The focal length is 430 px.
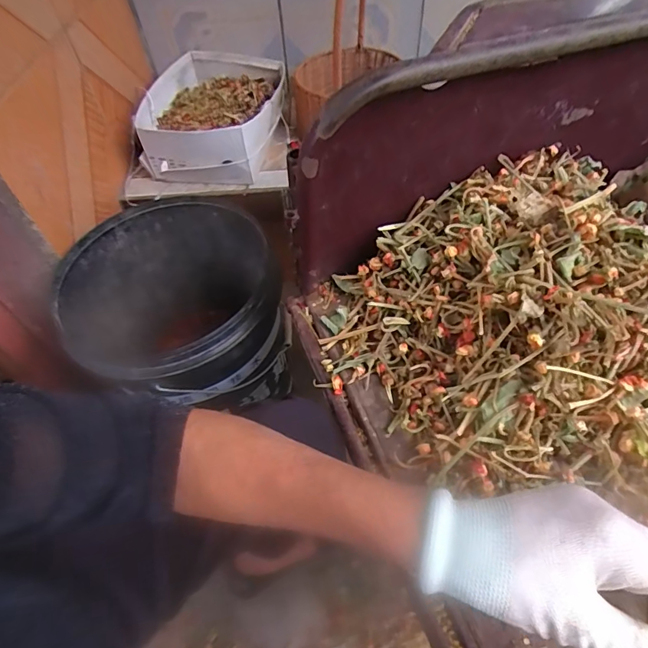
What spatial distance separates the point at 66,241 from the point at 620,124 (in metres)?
0.728

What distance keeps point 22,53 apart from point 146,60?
1.268 ft

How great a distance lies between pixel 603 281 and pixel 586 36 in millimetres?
196

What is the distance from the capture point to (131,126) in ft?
2.593

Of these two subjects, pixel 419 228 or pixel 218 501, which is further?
pixel 419 228

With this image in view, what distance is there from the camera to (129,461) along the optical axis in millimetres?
283

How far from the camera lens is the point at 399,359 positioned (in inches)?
16.24

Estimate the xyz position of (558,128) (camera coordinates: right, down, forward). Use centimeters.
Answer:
(23.3, -19.4, 43.3)

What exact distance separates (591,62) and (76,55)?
2.193ft

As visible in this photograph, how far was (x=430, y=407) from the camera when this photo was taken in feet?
1.225

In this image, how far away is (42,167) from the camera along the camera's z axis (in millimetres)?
597

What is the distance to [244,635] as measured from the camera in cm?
62.9

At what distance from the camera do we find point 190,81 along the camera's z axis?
2.684ft

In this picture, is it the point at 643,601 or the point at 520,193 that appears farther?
the point at 520,193

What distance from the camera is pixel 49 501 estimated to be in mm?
247

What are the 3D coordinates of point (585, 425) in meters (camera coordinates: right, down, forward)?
(0.193, 0.075, 0.321)

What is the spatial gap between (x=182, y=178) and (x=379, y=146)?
0.508 metres

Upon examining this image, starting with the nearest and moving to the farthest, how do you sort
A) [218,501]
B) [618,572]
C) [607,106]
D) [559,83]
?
[618,572]
[218,501]
[559,83]
[607,106]

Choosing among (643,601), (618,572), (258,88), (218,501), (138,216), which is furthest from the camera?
(258,88)

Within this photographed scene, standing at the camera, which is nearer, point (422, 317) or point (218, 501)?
point (218, 501)

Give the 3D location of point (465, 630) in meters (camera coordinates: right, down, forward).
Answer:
(0.096, 0.209, 0.296)

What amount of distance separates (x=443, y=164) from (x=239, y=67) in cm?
63.3

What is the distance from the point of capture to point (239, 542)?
1.297 ft
